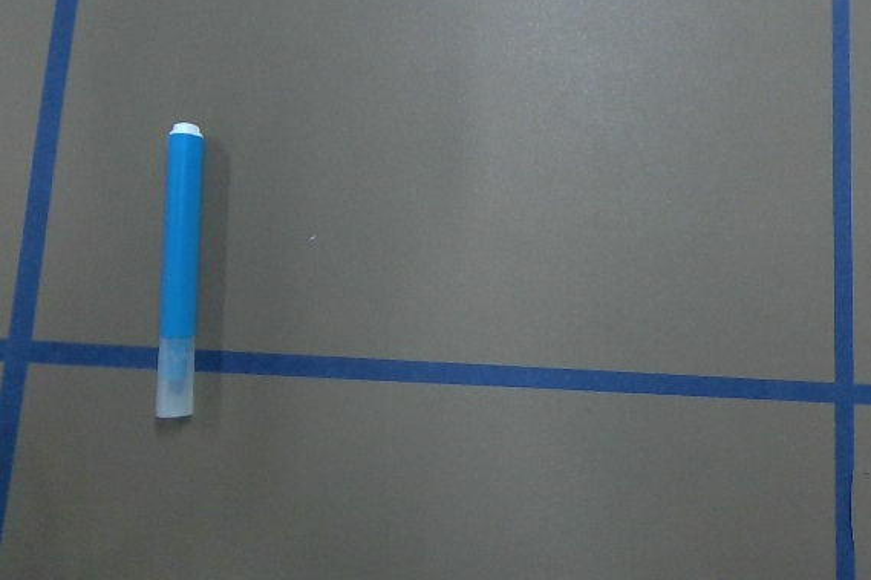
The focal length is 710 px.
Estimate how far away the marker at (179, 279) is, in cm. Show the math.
Physical span ≈ 13.3 cm
Opposite edges: (173, 417), (187, 122)
Span in the image = √((187 - 173)² + (417 - 122)²) = 295 px
Depth = focal length × physical span / span in the image = 710 × 13.3 / 295 = 32.0 cm
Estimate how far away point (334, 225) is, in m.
0.339
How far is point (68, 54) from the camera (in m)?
0.338
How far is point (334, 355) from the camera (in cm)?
33.0
